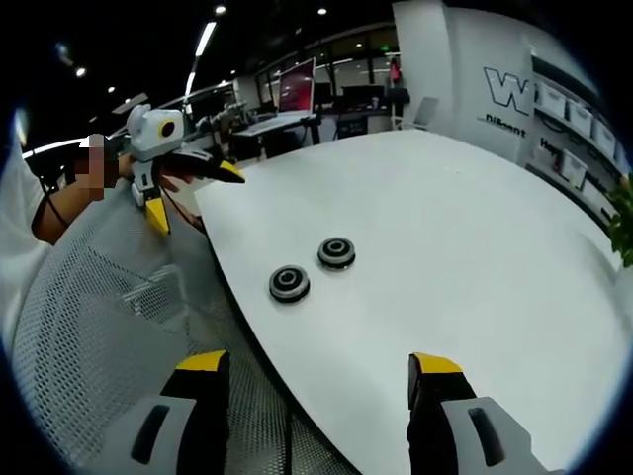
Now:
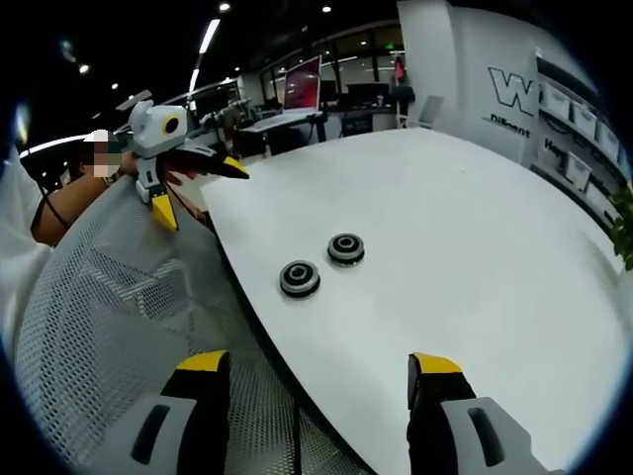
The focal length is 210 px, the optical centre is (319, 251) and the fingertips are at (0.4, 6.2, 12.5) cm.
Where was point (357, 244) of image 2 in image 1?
[348, 248]
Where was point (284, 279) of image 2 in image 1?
[273, 284]
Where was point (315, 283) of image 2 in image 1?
[305, 288]
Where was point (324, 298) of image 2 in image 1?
[315, 303]
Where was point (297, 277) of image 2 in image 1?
[286, 282]
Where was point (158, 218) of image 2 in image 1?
[152, 221]
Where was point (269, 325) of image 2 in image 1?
[259, 331]
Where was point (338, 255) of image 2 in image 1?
[329, 260]
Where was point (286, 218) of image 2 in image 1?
[278, 222]
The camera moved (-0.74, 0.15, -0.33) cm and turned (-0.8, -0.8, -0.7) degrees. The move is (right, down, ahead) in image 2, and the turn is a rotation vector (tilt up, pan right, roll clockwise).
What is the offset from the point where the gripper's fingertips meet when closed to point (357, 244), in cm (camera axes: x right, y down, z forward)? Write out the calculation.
Same point in image 1: (348, 248)
Lens distortion: small
With the camera's turn undone = (348, 248) rotated by (0.8, 0.8, 0.7) degrees = (351, 245)
Shift in x = 351 − 357 = -6 px, too small to triangulate
Depth by eye ≈ 24.7 cm
Right of the camera = (x − centre x) × depth ÷ focal length = (357 − 319) × 24.7 ÷ 210 = 4.5 cm
Down from the camera = (y − centre y) × depth ÷ focal length = (244 − 251) × 24.7 ÷ 210 = -0.8 cm
From the fingertips = (right, down, depth) − fingertips = (4.5, -0.8, 24.7) − (0.4, 6.2, 12.5) = (4.1, -7.0, 12.2) cm
Between the fingers? no
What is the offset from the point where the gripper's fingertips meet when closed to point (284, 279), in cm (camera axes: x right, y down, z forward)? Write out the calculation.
Same point in image 1: (273, 284)
Lens distortion: small
With the camera's turn undone = (273, 284) rotated by (0.8, 0.8, 0.7) degrees = (276, 280)
Shift in x = 276 − 284 = -8 px, too small to triangulate
Depth by eye ≈ 22.0 cm
Right of the camera = (x − centre x) × depth ÷ focal length = (284 − 319) × 22.0 ÷ 210 = -3.7 cm
Down from the camera = (y − centre y) × depth ÷ focal length = (279 − 251) × 22.0 ÷ 210 = 2.9 cm
From the fingertips = (right, down, depth) − fingertips = (-3.7, 2.9, 22.0) − (0.4, 6.2, 12.5) = (-4.1, -3.3, 9.5) cm
Between the fingers? no
